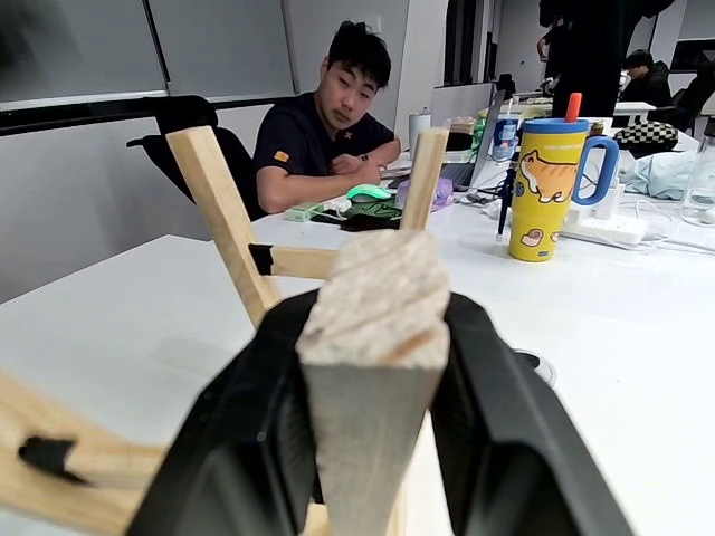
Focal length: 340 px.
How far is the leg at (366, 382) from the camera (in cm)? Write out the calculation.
Real span ~ 2.4 cm
Opposite edges: (305, 381), (437, 384)
Apparent span = sqrt((437 - 305)**2 + (384 - 381)**2) = 132 px
Distance = focal length * real span / apparent span = 340 * 2.4 / 132 = 6.2 cm
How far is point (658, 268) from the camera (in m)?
0.512
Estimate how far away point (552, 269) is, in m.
0.530
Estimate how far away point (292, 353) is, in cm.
6.2
